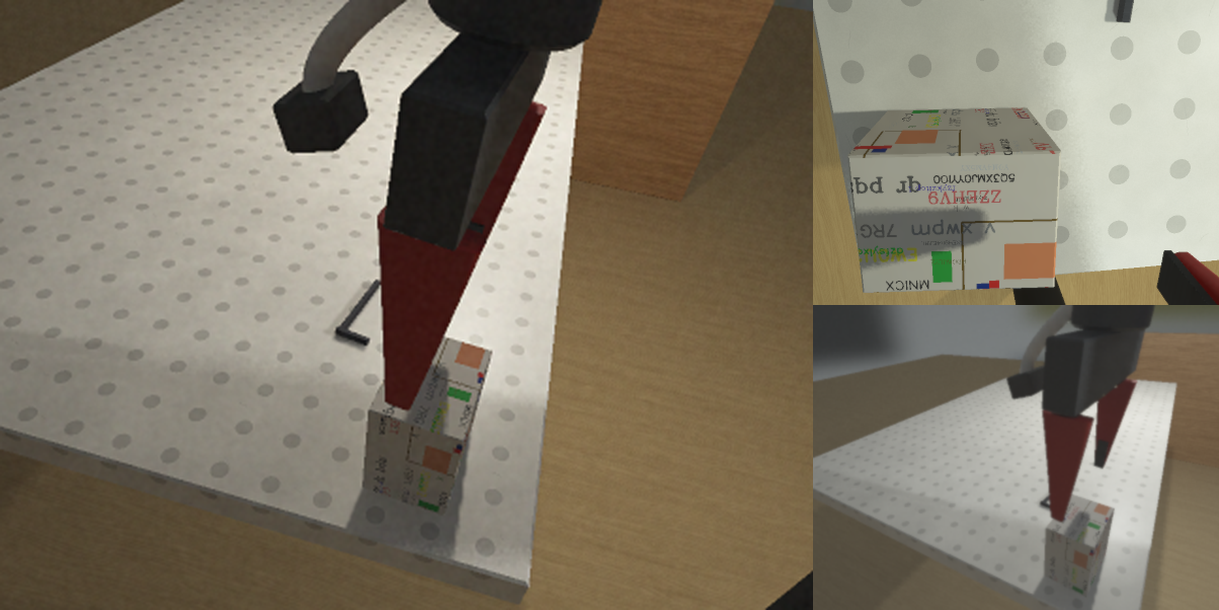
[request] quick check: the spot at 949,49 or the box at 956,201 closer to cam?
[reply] The box at 956,201
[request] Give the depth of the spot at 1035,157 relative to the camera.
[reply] 14.4 cm
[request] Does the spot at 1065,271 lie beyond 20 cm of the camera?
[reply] Yes
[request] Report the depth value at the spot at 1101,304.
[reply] 100.6 cm
